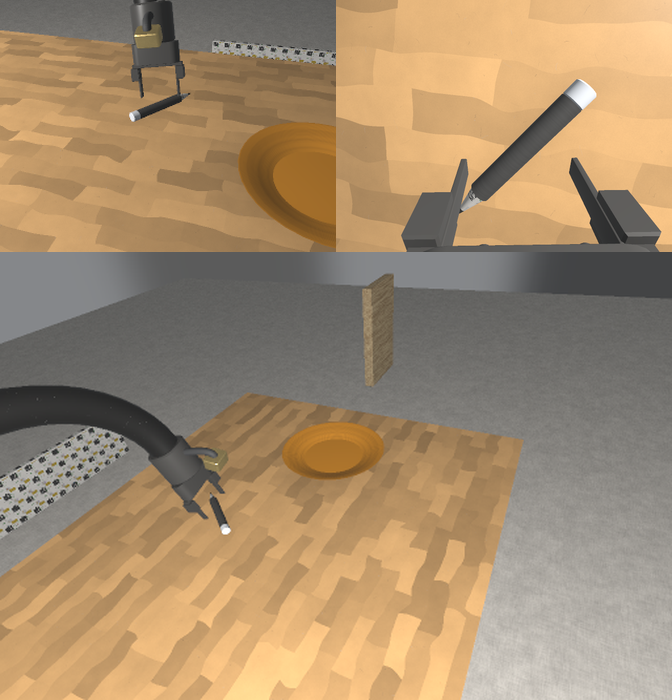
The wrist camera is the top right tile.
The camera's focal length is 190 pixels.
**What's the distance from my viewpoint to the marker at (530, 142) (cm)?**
About 13.1 cm

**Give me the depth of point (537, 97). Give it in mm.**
About 142 mm

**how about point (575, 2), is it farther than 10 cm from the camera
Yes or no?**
Yes

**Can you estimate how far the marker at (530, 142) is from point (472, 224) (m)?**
About 0.095 m

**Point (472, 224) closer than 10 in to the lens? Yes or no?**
Yes

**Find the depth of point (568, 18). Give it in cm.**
About 13.1 cm

